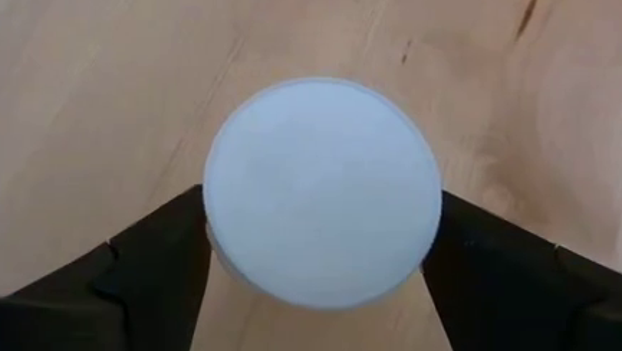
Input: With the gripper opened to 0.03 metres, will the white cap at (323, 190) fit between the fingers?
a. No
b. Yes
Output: a
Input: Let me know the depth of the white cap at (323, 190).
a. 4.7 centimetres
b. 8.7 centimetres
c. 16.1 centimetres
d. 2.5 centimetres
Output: b
